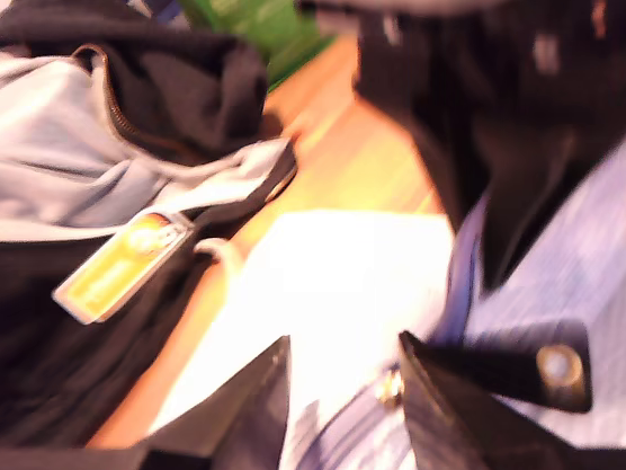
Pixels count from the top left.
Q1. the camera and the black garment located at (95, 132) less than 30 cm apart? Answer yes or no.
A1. no

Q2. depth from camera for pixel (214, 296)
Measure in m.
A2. approximately 0.350 m

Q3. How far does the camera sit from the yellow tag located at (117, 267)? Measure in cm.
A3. approximately 39.3 cm

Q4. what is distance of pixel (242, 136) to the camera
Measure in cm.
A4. approximately 42.2 cm

